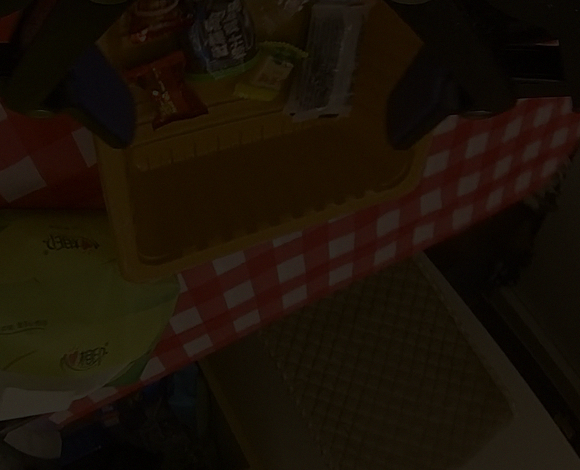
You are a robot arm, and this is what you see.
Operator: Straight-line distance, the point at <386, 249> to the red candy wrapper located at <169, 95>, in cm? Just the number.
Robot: 34.4
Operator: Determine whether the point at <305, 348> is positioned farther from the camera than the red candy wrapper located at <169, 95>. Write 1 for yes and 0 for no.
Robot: 1
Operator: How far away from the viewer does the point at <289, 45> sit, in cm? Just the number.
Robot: 29.2
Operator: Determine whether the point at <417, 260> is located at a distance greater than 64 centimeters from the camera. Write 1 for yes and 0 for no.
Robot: 1
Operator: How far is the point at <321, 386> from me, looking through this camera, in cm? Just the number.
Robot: 107.5
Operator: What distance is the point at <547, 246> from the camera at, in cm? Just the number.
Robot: 270.3
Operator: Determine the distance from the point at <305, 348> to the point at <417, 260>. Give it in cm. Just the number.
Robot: 34.2
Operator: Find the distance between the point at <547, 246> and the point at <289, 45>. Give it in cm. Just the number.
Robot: 283.0
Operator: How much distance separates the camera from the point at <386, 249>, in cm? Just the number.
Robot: 55.6
